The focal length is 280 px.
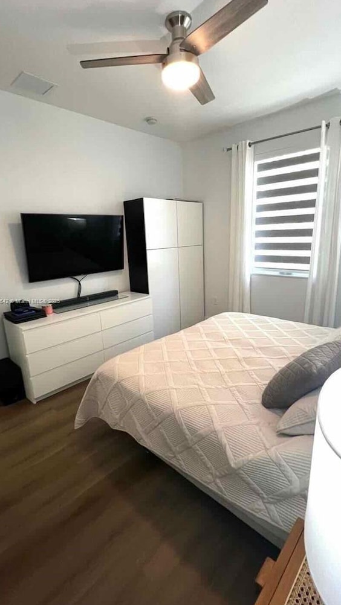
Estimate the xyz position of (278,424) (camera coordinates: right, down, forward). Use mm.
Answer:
(467, 528, 1202)

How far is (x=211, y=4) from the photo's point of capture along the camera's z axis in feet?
5.17

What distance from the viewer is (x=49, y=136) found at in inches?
108

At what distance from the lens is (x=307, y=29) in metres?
1.77

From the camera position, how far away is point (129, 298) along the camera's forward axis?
3.21 meters

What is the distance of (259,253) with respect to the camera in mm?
3540

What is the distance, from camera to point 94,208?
3.17 metres

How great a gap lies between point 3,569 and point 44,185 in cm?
282

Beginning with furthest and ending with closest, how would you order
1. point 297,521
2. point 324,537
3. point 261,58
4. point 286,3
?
1. point 261,58
2. point 286,3
3. point 297,521
4. point 324,537

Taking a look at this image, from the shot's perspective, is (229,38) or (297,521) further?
(229,38)

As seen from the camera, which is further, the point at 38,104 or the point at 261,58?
the point at 38,104

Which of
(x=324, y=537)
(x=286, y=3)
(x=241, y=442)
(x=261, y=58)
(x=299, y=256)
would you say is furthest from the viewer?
(x=299, y=256)

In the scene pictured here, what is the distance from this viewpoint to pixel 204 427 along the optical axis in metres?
1.29

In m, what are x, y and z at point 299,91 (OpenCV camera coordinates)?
(1.20, -1.96, 2.58)

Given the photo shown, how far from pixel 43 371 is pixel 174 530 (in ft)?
5.48

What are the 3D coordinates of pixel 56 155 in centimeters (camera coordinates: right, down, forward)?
(-114, -147, 281)

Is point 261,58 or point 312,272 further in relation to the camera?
point 312,272

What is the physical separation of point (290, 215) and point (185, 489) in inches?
115

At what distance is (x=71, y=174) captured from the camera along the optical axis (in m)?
2.94

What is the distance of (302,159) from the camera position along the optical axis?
9.89 feet

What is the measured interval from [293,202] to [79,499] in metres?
3.33

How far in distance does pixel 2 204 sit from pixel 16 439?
1958 mm

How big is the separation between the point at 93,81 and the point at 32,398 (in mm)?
2718
